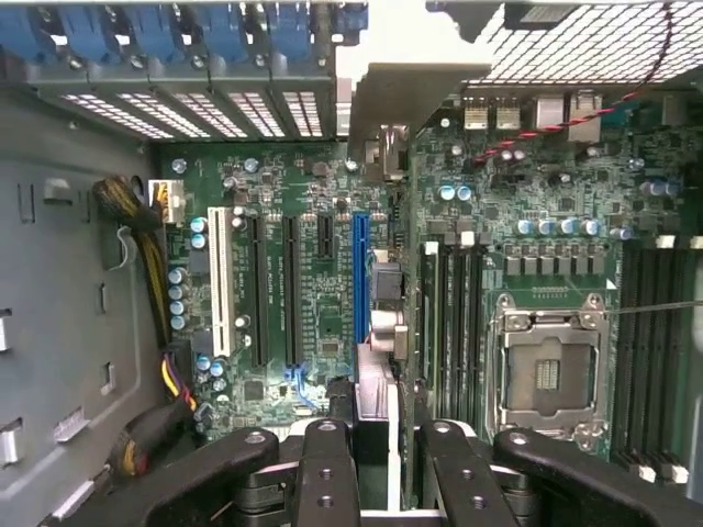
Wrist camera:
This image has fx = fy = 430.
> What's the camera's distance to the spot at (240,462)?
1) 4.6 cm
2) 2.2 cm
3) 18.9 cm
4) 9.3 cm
4)
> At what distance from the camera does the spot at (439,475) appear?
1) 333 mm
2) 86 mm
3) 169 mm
2)
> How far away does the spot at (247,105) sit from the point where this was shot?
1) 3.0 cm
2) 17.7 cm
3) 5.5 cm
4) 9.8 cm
2)
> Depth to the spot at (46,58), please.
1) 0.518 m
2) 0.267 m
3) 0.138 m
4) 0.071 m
3)
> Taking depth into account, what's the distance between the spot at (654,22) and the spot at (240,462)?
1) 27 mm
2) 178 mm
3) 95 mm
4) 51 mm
2)
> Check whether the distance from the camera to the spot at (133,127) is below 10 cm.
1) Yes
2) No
2)
